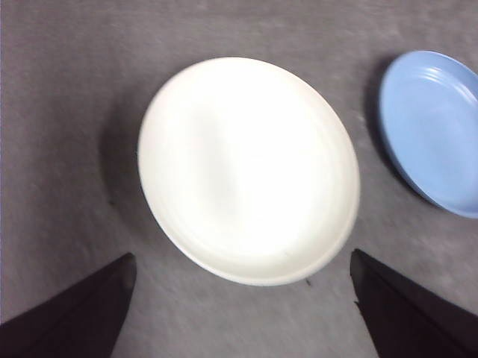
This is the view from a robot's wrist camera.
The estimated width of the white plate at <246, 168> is 0.207 meters.
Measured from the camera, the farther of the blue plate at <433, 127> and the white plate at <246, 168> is the blue plate.
